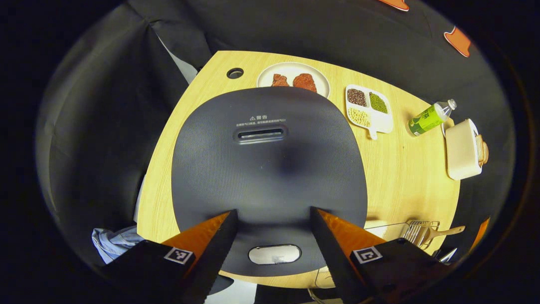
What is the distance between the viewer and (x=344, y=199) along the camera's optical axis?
14.1 centimetres

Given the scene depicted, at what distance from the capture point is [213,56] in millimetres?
495

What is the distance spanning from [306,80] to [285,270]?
1.671ft

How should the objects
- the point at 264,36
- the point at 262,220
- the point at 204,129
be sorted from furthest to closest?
the point at 264,36 → the point at 204,129 → the point at 262,220

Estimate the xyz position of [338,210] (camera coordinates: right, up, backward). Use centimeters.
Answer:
(6.8, -6.6, -13.9)

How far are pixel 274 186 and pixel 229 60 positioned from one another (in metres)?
0.551

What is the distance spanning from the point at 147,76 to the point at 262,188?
86.0 cm

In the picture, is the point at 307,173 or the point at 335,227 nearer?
the point at 335,227

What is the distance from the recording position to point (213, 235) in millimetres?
99

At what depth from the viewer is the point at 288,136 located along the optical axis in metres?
0.160

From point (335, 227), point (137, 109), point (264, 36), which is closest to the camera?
point (335, 227)

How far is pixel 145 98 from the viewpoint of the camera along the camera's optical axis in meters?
0.599

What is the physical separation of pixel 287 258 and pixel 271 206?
0.226 ft

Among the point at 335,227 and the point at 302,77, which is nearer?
the point at 335,227

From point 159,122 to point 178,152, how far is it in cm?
88.1

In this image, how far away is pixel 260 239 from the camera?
0.136m

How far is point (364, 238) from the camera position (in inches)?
3.30

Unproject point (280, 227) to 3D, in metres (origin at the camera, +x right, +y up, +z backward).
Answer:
(0.010, -0.083, -0.138)

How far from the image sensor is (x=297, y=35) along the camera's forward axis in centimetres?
38.8

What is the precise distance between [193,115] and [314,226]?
192 mm

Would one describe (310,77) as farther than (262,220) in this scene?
Yes

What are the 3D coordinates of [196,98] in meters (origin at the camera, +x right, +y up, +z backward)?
(-0.227, 0.187, -0.428)

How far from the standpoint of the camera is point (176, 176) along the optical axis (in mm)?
154
